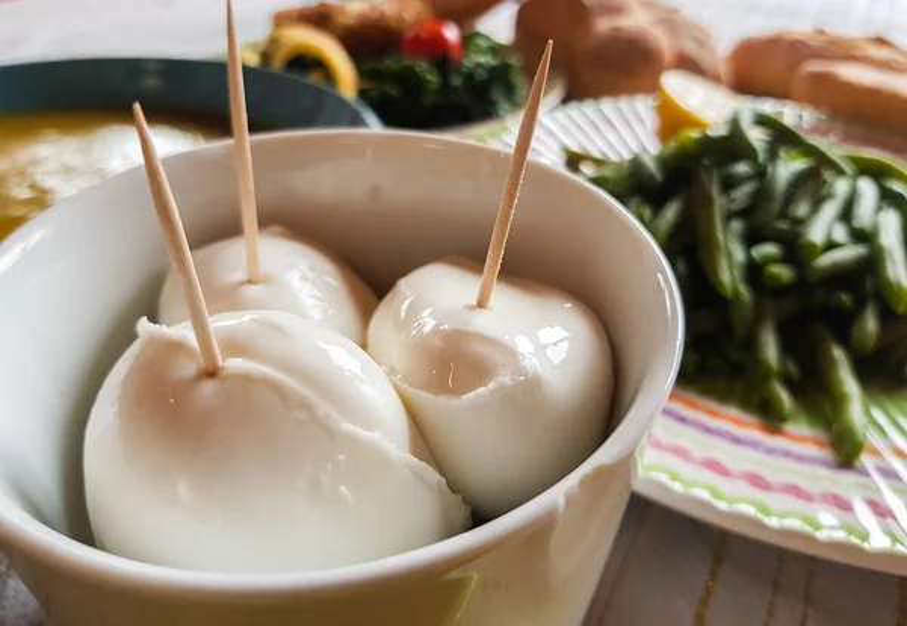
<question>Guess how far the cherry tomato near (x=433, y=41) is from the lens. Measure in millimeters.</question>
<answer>It's roughly 594 millimeters from the lens.</answer>
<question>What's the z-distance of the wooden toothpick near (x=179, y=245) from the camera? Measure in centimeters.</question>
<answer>The camera is 25.0 centimeters from the wooden toothpick near (x=179, y=245).</answer>
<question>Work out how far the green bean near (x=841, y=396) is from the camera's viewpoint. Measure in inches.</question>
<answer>About 14.6 inches from the camera.</answer>
